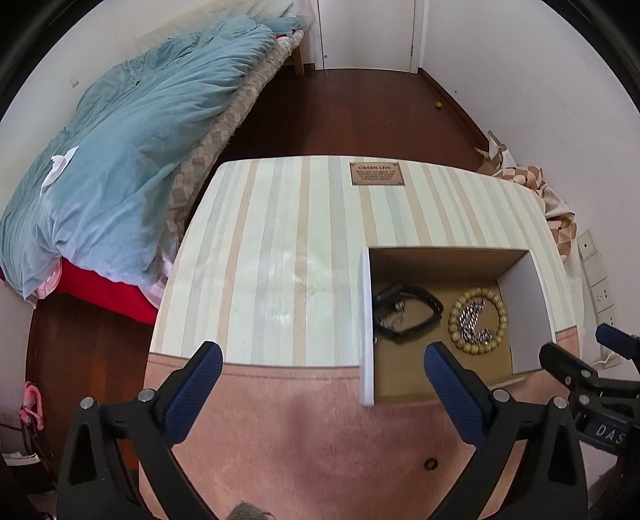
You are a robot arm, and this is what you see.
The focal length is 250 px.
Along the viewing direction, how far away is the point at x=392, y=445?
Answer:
7.0 in
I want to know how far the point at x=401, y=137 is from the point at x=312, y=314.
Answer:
46.4 in
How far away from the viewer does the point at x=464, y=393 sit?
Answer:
2.7 in
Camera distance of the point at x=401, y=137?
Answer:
42.2 in
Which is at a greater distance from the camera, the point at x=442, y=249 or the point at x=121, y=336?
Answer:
The point at x=121, y=336
